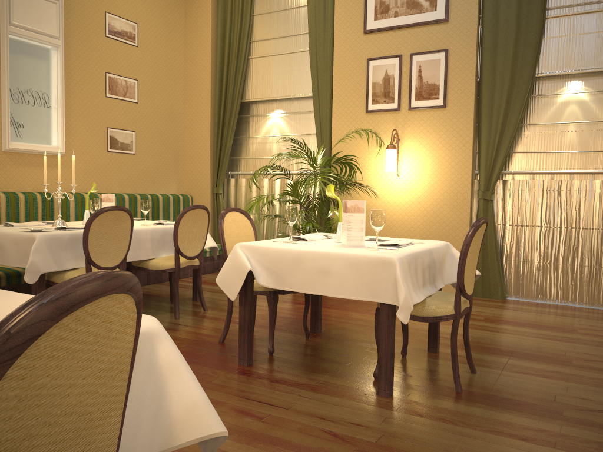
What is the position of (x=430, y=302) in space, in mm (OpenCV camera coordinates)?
(719, 427, 2905)

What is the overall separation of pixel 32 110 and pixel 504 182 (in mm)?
5051

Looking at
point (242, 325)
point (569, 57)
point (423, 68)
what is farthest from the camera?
point (423, 68)

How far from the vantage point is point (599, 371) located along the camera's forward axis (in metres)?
3.23

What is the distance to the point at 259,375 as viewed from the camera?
10.0 feet

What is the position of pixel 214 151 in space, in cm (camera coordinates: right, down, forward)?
(-121, -103, 721)

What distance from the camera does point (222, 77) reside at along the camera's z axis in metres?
7.09

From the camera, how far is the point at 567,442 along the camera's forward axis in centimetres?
228

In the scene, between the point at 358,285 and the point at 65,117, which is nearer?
the point at 358,285

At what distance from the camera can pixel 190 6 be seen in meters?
7.27

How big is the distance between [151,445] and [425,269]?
2234 mm

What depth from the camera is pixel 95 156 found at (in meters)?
6.15

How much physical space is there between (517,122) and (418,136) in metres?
1.02

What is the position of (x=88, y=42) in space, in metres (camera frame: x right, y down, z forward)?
(-2.44, -2.11, 6.00)

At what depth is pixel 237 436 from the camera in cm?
227

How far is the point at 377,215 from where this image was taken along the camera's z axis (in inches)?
113

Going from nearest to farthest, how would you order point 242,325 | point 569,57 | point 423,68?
point 242,325 → point 569,57 → point 423,68

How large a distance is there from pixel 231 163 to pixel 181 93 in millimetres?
1215

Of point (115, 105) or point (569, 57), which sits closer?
point (569, 57)

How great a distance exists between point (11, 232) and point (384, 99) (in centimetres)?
401

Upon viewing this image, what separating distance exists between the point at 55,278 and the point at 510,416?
3.03 metres

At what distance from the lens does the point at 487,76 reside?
539 centimetres
